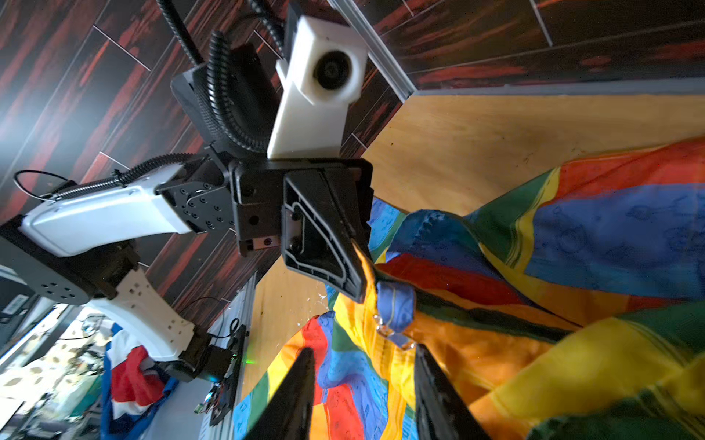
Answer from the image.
- range to the spot at column 245, row 91: 188 mm
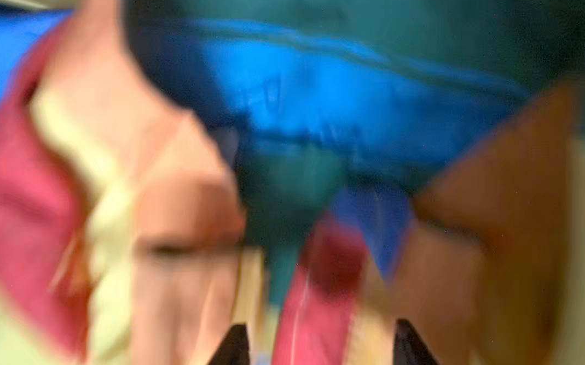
- range to the spot at column 100, row 143: 109 mm
